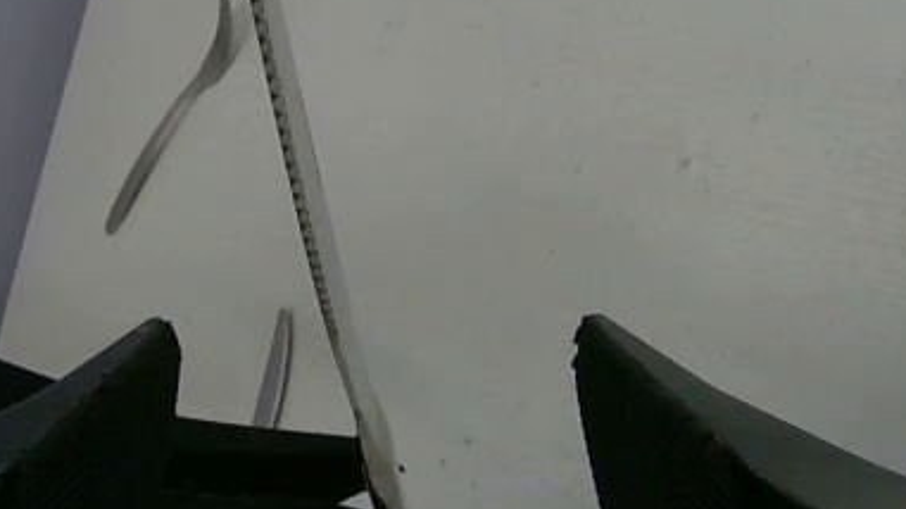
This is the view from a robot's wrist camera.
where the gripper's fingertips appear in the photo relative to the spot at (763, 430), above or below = Above
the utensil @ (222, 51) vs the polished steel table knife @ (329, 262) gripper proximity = The polished steel table knife
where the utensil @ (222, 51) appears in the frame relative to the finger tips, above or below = Above
